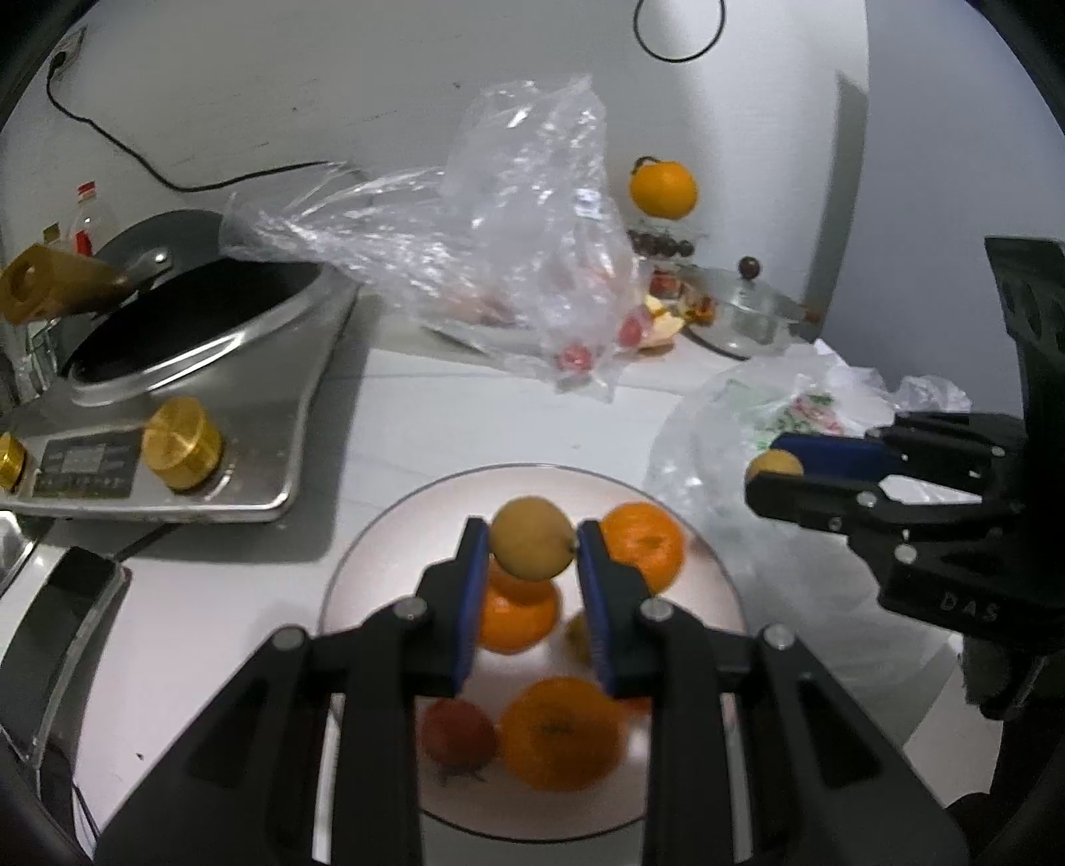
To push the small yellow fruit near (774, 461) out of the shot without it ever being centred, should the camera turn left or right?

left

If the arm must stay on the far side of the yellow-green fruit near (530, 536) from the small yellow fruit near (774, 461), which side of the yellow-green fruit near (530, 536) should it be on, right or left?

left

